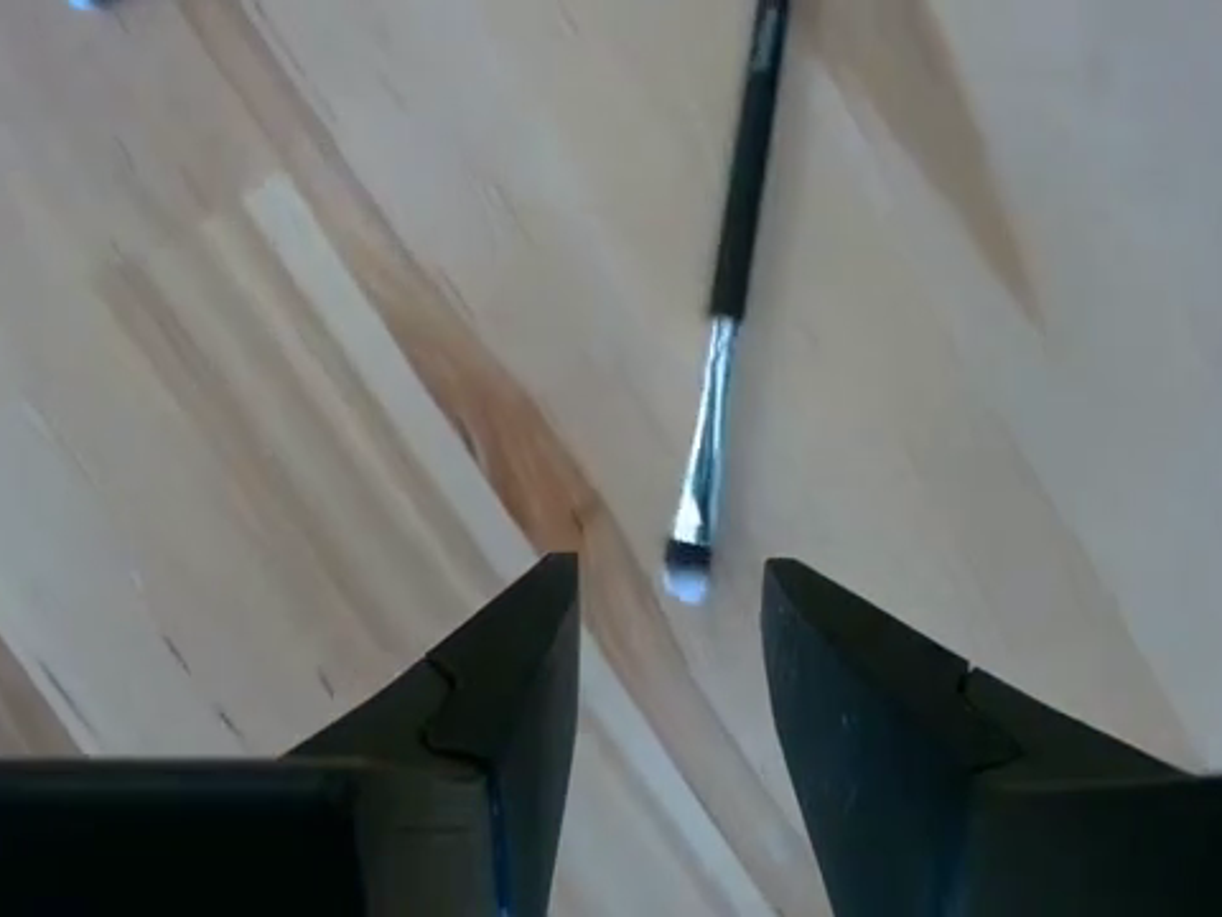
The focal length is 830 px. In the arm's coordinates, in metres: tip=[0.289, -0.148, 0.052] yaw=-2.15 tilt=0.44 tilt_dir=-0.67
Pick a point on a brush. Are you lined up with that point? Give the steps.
Brush: pixel (691, 538)
Spot straight below the gripper: (648, 589)
Error right in the image ≈ 0.008 m
Error up in the image ≈ 0.010 m
Image right, in the arm's axes = (cos(yaw), sin(yaw)) = (cos(-2.15), sin(-2.15)) = (-0.547, -0.837)
Image up, in the arm's axes = (-sin(yaw), cos(yaw)) = (0.837, -0.547)
Move = error right × image right + error up × image up = 0.008 × (-0.547, -0.837) + 0.010 × (0.837, -0.547) = (0.004, -0.012) m
Target = tip + move = (0.289, -0.148) + (0.004, -0.012) = (0.293, -0.160) m
Distance to move = √(0.004² + (-0.012)²) = 0.013 m
Lined up (within 0.02 m)? 0.013 < 0.02, so yes
